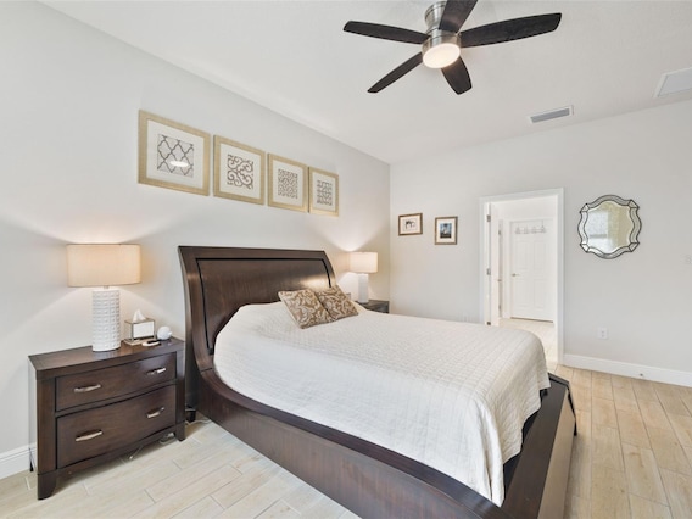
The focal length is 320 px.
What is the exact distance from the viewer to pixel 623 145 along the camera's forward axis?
3.51m

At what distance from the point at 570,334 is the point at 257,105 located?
14.1 feet

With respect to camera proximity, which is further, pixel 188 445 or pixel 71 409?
pixel 188 445

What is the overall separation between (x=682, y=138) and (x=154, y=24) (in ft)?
15.6

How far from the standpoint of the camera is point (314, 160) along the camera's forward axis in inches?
151

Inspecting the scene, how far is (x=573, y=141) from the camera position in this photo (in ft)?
12.4

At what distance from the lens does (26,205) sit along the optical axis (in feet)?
6.13

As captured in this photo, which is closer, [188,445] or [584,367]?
[188,445]

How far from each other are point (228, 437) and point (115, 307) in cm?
117

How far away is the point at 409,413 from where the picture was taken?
140 cm

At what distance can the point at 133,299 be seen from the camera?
7.58ft

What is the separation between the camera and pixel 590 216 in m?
3.68

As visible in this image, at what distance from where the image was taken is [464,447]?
1263mm

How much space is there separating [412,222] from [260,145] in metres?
2.68

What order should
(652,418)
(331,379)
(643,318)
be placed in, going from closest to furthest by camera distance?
(331,379), (652,418), (643,318)

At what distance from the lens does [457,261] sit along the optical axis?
4614 millimetres

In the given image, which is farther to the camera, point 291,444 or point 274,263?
point 274,263

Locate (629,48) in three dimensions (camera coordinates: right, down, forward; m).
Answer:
(2.07, -1.54, 2.39)

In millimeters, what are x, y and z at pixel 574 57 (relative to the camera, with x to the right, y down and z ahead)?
(1743, -1542, 2491)

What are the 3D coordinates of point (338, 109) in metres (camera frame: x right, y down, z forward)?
(-0.09, -1.55, 3.30)

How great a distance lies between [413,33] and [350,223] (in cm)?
271

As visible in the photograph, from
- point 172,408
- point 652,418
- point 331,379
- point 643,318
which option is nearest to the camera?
point 331,379

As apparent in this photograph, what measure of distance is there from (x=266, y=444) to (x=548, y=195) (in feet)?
13.1
